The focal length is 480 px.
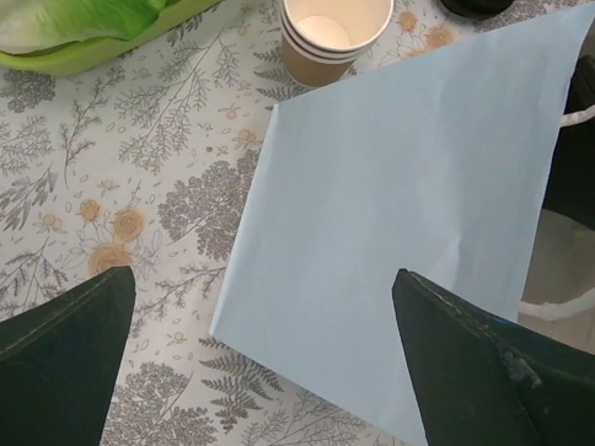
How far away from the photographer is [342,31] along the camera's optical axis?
0.460m

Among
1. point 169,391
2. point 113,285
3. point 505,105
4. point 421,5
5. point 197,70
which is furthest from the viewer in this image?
point 421,5

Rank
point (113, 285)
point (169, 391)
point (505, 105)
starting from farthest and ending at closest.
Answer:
point (169, 391) > point (505, 105) > point (113, 285)

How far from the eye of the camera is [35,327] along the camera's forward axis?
0.091 m

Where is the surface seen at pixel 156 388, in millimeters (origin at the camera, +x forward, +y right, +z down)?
(436, -130, 153)

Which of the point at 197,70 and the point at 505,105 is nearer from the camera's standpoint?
the point at 505,105

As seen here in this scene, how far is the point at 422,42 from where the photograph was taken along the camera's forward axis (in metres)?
0.509

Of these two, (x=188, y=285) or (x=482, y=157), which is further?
(x=188, y=285)

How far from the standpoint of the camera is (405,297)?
0.141m

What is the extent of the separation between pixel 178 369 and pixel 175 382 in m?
0.013

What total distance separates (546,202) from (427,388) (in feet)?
0.441

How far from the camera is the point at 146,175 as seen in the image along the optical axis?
1.497 feet

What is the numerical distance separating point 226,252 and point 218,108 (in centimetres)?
14.2

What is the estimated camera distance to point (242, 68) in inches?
18.91

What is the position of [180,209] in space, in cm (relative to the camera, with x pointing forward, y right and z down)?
(45.7, -11.3, -1.3)

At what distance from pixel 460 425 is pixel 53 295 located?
422 mm

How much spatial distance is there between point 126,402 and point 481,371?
413mm

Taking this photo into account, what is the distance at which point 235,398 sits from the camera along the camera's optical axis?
0.445 m

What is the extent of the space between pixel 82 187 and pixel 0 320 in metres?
0.143

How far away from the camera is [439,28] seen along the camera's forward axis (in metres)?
0.514

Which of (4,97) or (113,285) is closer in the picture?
(113,285)

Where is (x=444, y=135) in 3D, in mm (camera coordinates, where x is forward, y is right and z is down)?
(244, 73, -43)

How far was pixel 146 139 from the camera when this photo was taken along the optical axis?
46.0cm
